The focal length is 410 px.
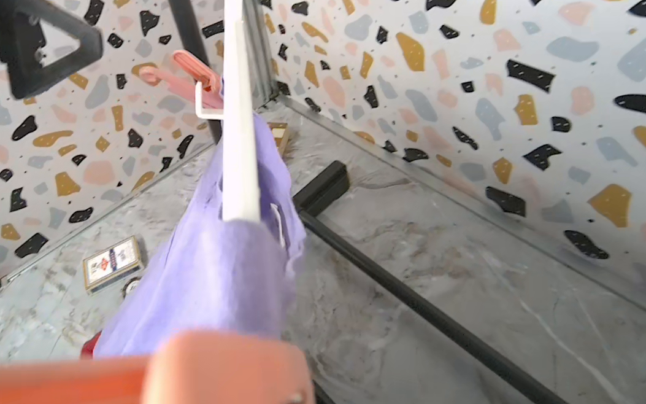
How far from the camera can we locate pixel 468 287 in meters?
0.578

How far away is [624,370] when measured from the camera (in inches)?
20.04

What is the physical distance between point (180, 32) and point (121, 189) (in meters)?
0.525

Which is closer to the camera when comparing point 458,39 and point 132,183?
point 458,39

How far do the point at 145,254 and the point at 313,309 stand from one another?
290 mm

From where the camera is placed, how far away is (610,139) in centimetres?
50.9

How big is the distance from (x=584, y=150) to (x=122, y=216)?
0.691 m

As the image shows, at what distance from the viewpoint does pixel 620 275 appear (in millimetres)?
589

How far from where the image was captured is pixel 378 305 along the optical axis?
570 millimetres

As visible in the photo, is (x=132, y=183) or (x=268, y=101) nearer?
(x=132, y=183)

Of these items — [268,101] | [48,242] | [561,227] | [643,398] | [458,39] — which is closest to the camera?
[643,398]

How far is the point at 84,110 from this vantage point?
0.674 metres

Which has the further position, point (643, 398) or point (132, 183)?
point (132, 183)

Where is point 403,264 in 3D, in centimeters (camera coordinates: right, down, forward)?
(10.2, 7.5, 60.5)

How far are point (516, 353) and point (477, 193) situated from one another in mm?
238

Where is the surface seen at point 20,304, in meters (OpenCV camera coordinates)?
(-0.485, 0.154, 0.607)

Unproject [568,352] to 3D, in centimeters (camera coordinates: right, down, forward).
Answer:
(25.5, 14.5, 52.3)

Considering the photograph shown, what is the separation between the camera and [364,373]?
20.39 inches

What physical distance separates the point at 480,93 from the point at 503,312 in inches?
10.10

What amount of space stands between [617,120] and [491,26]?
6.23 inches

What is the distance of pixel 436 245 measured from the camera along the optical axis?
2.045 ft

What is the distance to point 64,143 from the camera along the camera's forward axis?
67.6cm

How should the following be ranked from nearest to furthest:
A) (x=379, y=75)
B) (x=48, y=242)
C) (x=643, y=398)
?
(x=643, y=398), (x=379, y=75), (x=48, y=242)
